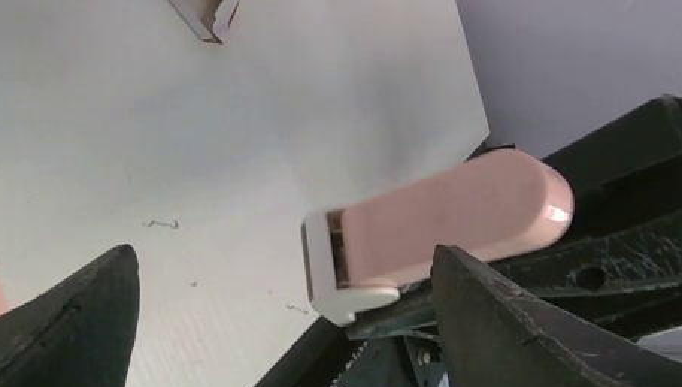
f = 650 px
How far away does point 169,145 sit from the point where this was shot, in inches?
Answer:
12.5 in
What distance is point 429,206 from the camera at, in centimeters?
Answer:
17.1 cm
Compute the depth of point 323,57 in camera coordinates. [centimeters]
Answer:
45.9 cm
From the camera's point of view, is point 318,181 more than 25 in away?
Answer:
no
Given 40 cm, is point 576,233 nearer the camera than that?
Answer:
yes
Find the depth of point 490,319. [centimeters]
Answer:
10.8 cm
